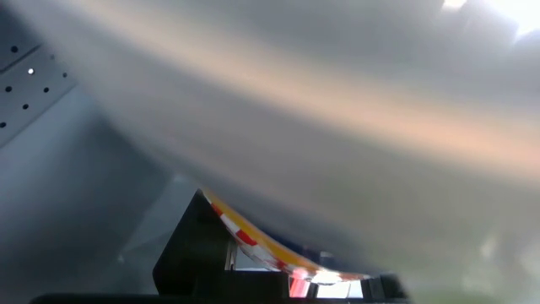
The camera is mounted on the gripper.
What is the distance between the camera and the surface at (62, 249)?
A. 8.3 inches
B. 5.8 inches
A
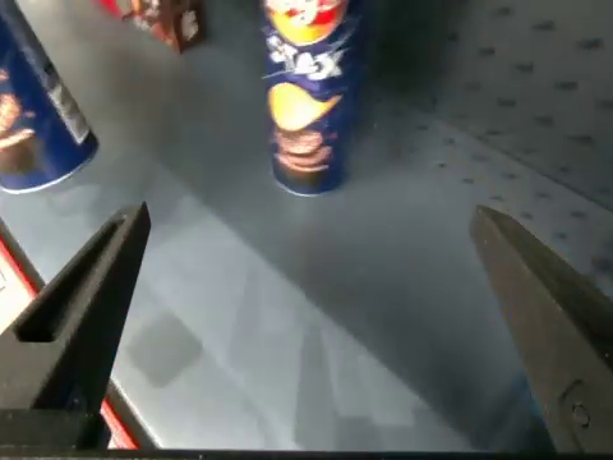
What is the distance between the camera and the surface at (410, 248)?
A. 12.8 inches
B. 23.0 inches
A
